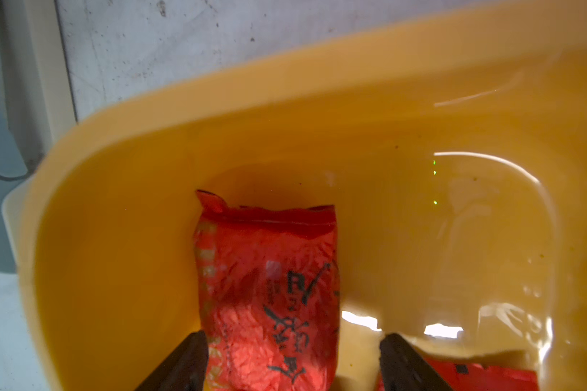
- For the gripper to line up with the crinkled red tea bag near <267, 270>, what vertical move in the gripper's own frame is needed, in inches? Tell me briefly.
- Around 1.2 inches up, I think.
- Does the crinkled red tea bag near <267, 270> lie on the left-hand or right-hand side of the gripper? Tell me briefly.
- From what I can see, left.
